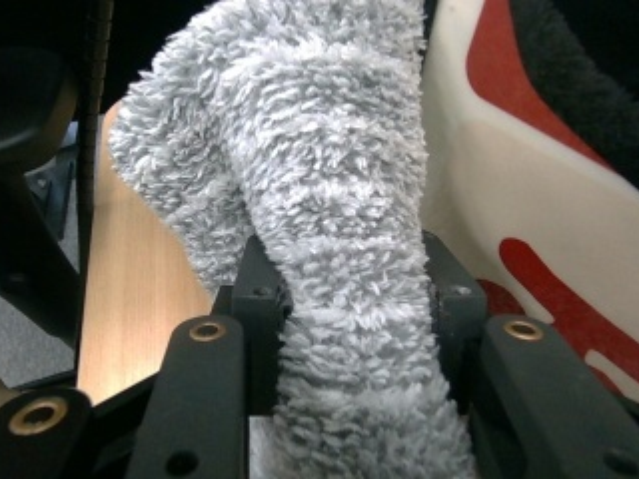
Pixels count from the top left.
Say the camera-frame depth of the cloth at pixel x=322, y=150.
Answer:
~8.6 centimetres
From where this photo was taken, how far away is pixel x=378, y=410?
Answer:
~7.5 centimetres
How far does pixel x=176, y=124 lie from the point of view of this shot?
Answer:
~10.2 centimetres
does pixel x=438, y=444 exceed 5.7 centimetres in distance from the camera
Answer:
yep
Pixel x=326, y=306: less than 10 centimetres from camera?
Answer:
yep
